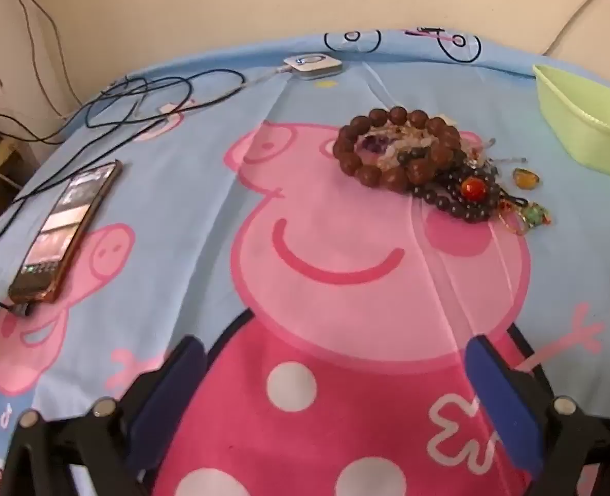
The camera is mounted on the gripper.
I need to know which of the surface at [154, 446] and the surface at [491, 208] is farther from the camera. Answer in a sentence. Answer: The surface at [491, 208] is farther.
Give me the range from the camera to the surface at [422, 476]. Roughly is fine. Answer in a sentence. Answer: It's roughly 0.10 m from the lens.
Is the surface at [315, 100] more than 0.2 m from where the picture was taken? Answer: Yep
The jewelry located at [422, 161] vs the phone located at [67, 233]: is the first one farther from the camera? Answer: Nope
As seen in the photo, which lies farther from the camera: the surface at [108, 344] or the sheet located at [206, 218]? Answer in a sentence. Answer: It would be the sheet located at [206, 218].
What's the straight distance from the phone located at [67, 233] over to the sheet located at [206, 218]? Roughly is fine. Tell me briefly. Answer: Somewhere around 0.14 m.
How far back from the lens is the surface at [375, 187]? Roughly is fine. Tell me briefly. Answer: Roughly 0.21 m from the viewpoint.
